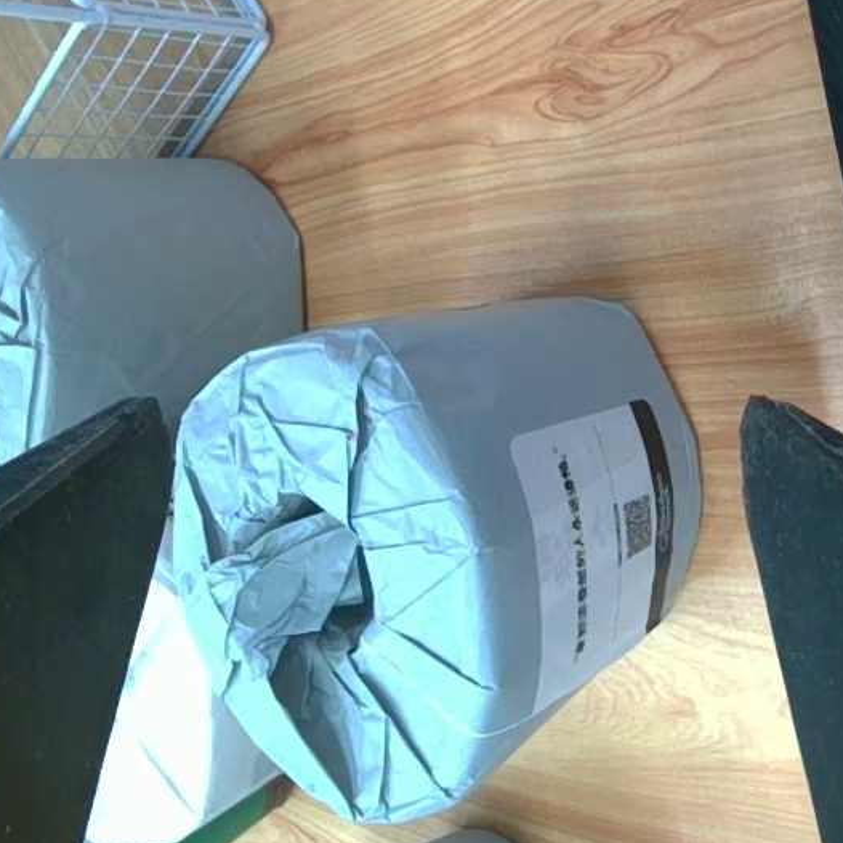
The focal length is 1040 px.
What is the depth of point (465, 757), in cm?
22.0
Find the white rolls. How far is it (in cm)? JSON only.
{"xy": [165, 757], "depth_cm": 28.1}
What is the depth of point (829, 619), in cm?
10.8
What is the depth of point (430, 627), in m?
0.22
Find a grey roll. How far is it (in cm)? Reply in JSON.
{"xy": [407, 539], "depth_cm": 22.1}
